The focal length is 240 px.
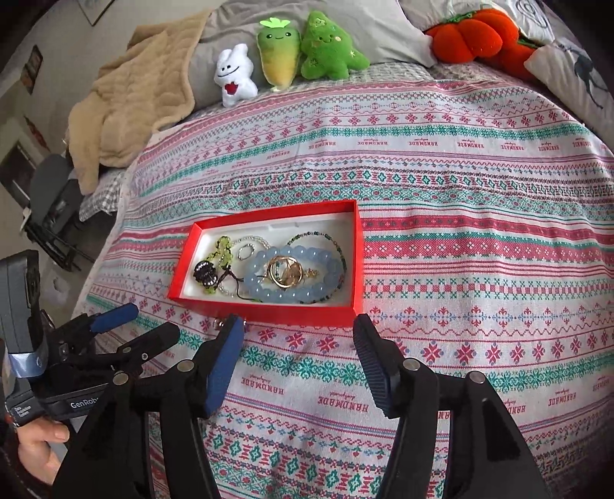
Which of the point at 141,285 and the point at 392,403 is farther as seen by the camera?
the point at 141,285

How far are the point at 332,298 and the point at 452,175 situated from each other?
8.34 inches

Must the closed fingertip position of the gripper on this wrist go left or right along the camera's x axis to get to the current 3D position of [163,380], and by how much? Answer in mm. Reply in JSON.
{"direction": "left", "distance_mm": 48}

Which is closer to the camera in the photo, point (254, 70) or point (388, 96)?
point (388, 96)

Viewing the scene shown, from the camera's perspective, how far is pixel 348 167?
10.89 inches

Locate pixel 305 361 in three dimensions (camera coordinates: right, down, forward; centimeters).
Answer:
(0.4, 8.6, 18.5)

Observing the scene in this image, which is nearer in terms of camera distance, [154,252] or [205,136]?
[154,252]

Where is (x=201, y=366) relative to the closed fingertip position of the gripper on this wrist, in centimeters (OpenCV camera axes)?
(-3.6, 0.2, -5.7)

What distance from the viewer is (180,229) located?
33.4 centimetres

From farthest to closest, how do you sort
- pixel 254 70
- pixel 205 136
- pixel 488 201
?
1. pixel 254 70
2. pixel 205 136
3. pixel 488 201

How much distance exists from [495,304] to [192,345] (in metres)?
0.309

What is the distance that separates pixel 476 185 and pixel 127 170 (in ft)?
3.091

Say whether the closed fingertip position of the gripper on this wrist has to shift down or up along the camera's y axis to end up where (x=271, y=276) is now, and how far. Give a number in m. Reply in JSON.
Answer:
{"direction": "up", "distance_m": 0.022}

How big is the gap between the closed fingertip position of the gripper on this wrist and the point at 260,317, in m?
0.083

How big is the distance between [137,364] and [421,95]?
0.482m

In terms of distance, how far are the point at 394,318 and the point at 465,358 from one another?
0.239 ft

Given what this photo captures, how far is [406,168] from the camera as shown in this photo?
25.7 centimetres

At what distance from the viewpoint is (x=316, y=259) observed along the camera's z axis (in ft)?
0.644

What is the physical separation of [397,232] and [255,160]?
0.261 m

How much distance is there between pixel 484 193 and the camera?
7.87 inches

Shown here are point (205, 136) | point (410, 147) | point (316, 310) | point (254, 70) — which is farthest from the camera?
point (254, 70)

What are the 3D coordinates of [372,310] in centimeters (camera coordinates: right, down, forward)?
(6.3, 4.5, 19.7)

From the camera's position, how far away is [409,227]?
0.217 m

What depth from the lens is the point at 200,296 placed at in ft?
0.729

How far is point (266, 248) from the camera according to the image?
0.733ft

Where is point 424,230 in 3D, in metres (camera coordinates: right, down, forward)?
(0.121, -0.028, 0.207)

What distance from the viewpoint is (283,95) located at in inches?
15.39
